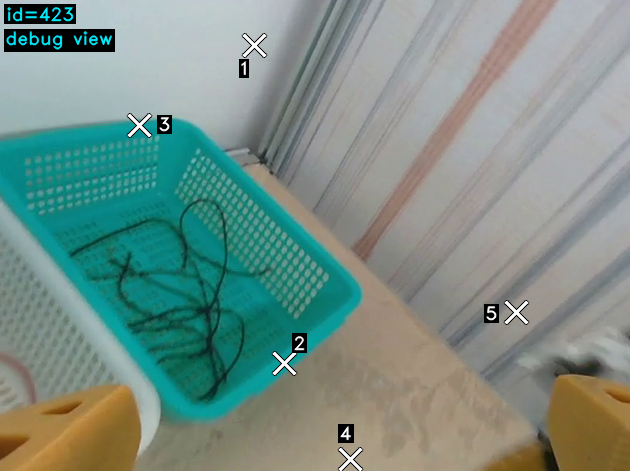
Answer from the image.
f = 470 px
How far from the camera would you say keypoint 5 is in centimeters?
About 69 centimeters.

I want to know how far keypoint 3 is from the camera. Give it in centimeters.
About 58 centimeters.

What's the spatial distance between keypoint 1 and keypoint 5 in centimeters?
About 59 centimeters.

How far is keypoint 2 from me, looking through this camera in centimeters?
About 43 centimeters.

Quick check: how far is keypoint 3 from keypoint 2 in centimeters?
About 35 centimeters.

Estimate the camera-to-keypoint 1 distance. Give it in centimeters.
About 75 centimeters.

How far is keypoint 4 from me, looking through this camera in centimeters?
About 50 centimeters.

